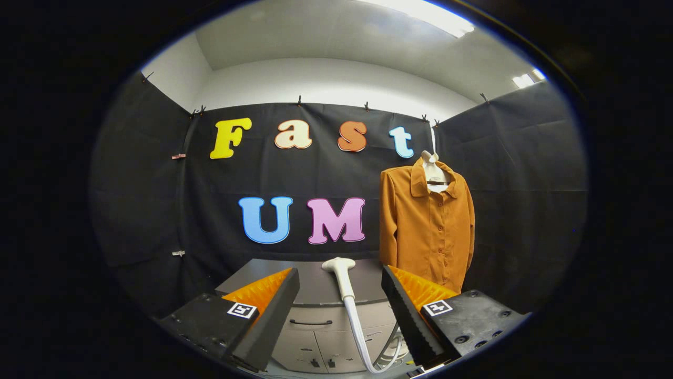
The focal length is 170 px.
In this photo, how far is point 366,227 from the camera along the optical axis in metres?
1.116

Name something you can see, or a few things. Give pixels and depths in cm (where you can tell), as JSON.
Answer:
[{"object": "orange-brown shirt", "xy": [425, 227], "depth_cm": 53.9}, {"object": "white garment steamer", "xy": [342, 273]}, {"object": "pale hanger", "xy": [431, 171]}, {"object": "grey cabinet", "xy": [315, 326]}]

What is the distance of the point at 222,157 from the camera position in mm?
881

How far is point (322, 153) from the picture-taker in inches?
42.52

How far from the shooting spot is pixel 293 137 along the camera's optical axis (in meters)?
1.027

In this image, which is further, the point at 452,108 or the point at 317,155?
the point at 452,108

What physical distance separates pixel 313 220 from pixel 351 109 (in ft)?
3.189

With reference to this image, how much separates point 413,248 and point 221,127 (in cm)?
134.1

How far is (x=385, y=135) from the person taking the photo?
48.24 inches

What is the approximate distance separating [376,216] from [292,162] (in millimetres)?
686

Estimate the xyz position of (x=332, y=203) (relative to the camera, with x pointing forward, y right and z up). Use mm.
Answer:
(1074, -44, -49)

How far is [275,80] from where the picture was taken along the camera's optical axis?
1.045m

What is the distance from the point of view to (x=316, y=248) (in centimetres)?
102.2

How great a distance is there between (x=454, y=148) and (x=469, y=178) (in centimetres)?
35.2

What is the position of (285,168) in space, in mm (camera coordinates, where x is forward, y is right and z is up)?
(1004, -332, 195)

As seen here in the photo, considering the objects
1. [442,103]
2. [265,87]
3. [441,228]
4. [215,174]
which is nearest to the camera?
[441,228]

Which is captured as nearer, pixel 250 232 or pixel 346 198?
pixel 250 232

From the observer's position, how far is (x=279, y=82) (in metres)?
1.051
